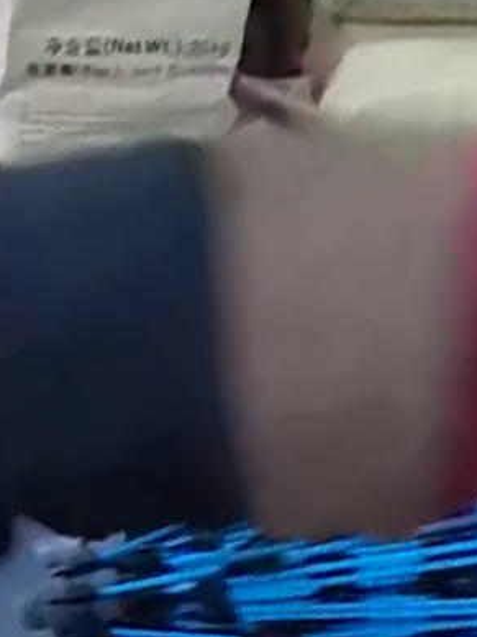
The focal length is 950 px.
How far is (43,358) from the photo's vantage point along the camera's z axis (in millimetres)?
195

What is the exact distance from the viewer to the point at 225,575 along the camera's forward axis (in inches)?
11.72

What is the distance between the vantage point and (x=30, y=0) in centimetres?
125.5

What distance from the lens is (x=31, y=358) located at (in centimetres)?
19.3

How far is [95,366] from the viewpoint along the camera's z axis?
203 mm

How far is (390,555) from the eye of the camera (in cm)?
29.1

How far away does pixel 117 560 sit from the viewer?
31.5cm
